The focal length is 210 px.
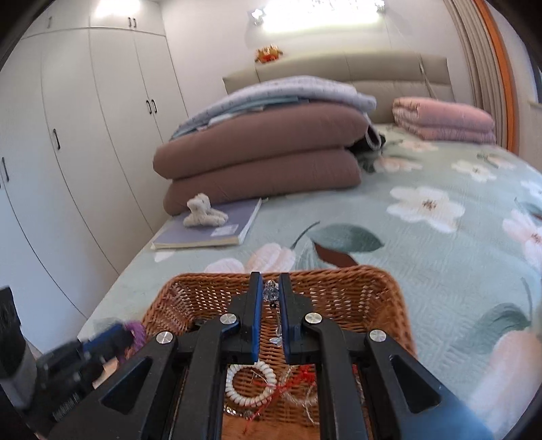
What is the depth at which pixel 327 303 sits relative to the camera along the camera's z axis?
217 millimetres

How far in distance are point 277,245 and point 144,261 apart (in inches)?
13.53

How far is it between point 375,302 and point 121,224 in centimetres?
134.2

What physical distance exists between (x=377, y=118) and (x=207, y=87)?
1.477 m

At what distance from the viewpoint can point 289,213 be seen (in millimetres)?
477

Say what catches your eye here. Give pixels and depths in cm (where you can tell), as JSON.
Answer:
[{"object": "floral green bedspread", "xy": [440, 271], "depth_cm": 22.4}, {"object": "brown woven wicker basket", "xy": [379, 288], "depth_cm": 18.4}, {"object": "white spiral coil bracelet", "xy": [251, 382]}, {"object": "lavender notebook", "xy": [220, 230], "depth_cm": 45.6}, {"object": "red knotted string charm", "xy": [306, 373]}, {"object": "fluffy cream hair clip", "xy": [203, 212], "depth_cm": 48.0}]

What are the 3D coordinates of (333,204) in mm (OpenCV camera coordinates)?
(145, -47, 462)

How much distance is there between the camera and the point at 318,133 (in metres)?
0.476

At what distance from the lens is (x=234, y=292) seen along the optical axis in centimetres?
24.4

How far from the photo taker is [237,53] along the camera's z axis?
4.338ft

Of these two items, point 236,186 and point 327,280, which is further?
point 236,186

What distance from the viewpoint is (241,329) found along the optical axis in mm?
76

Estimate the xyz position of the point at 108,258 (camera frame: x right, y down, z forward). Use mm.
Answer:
(-939, 193, 927)

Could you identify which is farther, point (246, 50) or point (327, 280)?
point (246, 50)

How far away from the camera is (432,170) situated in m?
0.499

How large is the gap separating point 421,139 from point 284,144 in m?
0.848

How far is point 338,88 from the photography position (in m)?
0.486

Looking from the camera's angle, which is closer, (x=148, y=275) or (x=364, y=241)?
(x=364, y=241)
